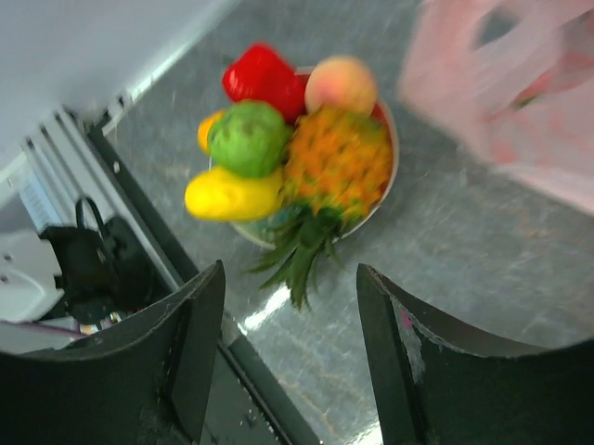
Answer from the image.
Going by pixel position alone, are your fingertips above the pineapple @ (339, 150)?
No.
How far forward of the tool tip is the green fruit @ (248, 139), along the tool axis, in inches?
6.9 inches.
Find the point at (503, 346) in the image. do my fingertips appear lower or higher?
The fingertips are higher in the image.
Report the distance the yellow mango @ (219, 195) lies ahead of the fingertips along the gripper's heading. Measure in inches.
The yellow mango @ (219, 195) is 7.1 inches ahead.
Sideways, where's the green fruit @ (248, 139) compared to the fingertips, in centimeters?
Close to 3.7 centimeters to the left.
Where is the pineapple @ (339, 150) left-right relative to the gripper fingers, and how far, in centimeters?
Should be 4.1 centimeters to the right.
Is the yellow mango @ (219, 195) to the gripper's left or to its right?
My answer: left.
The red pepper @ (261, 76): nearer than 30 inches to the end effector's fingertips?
Yes
